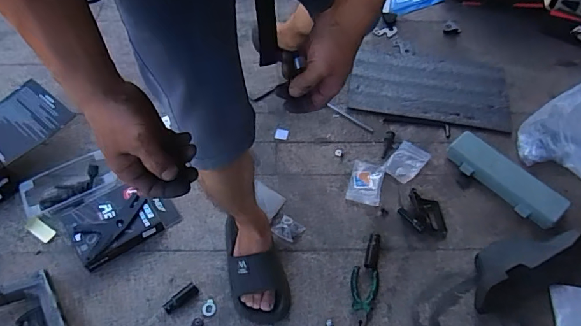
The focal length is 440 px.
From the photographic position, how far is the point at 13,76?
123.0 cm

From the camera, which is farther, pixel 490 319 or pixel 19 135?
pixel 19 135

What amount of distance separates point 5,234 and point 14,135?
22.6 cm

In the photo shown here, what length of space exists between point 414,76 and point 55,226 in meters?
1.003

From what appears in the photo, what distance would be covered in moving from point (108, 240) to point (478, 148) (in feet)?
2.890

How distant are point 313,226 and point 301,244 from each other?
0.051 metres

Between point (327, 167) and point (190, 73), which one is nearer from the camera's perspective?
point (190, 73)

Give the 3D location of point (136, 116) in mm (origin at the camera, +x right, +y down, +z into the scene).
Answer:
(-148, -45, 417)

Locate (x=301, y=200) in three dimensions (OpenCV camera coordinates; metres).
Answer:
(0.025, 0.088, 1.029)

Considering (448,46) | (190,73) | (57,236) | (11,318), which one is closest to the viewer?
(190,73)

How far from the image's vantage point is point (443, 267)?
938mm

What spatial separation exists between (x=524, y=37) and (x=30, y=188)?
140.9 cm

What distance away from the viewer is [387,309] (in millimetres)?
885

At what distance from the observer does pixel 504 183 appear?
40.61 inches

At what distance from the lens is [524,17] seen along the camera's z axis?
1.332m

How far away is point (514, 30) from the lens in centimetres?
134.1

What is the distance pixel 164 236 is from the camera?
3.171ft

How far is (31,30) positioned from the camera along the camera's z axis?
1.277 ft

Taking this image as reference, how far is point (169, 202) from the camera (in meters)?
1.003

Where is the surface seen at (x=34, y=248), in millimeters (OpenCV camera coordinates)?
(-553, 185, 942)

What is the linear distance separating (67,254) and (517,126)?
1.115 metres

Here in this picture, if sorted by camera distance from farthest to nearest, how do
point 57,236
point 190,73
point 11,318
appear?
point 57,236 → point 11,318 → point 190,73
